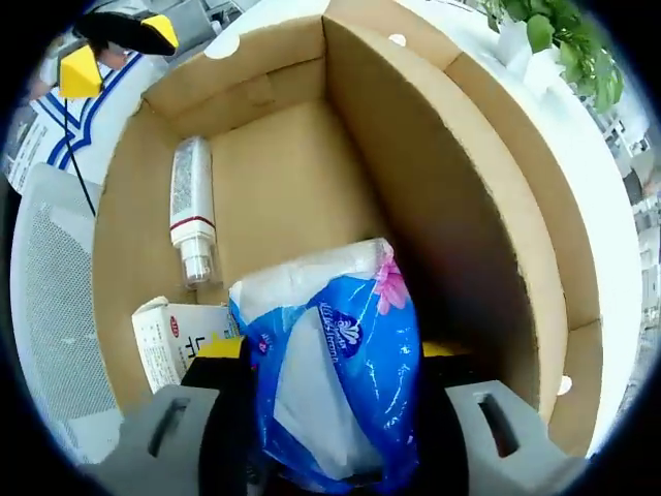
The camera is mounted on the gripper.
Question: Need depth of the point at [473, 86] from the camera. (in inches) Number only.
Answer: 5.3

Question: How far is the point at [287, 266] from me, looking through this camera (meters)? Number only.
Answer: 0.105

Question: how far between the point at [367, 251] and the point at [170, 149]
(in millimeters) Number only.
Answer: 180

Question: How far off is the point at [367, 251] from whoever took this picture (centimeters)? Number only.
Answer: 10.3

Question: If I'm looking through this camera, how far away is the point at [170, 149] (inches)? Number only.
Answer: 5.4

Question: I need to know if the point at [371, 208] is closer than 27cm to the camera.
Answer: yes

